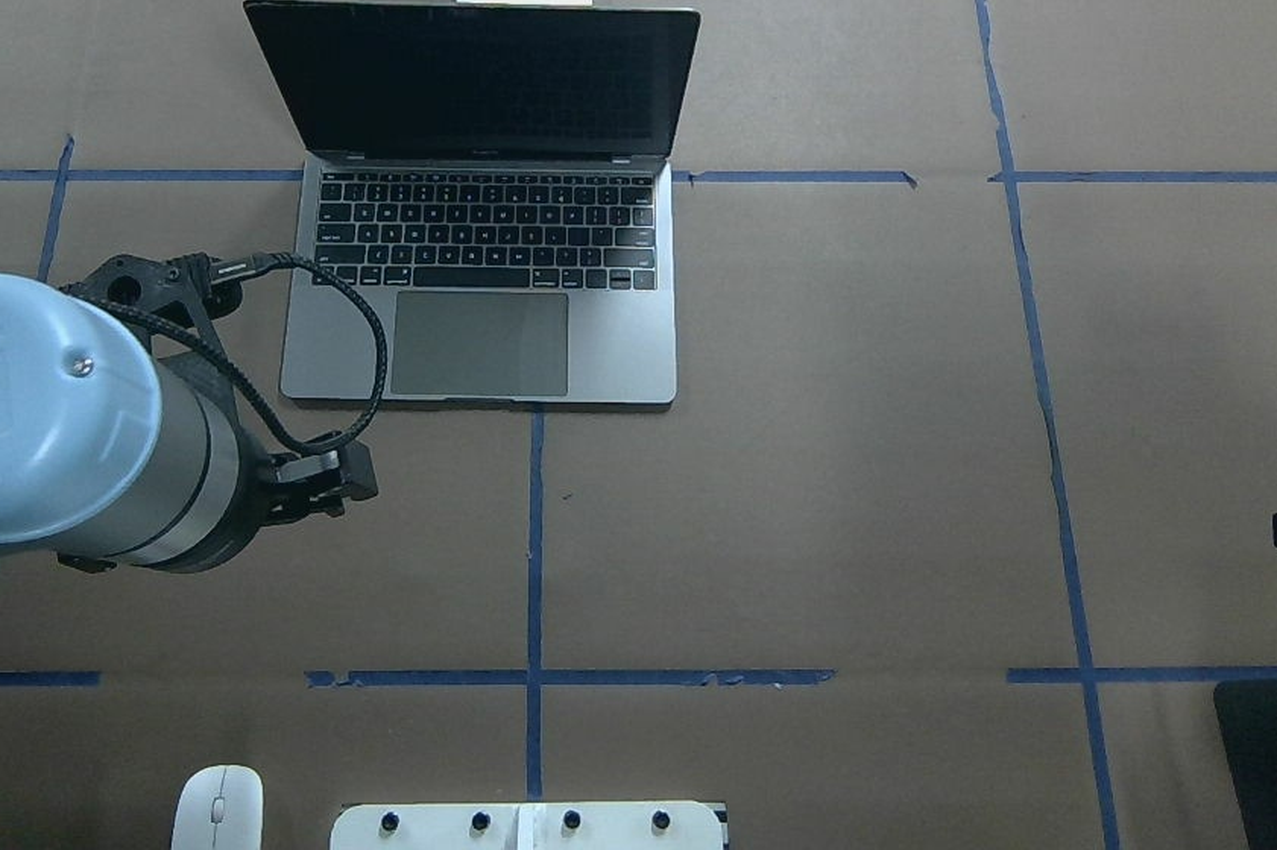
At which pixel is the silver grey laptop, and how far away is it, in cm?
(486, 207), 87.7 cm
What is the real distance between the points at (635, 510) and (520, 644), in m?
0.128
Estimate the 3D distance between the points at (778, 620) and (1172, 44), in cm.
62.7
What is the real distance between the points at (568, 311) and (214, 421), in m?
0.455
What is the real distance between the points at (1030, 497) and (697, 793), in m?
0.331
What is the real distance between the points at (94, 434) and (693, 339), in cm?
59.3
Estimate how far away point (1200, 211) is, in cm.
89.3
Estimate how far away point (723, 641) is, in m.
0.765
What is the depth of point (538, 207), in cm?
87.6
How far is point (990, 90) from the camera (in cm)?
93.3
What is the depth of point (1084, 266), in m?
0.869
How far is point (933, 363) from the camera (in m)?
0.843
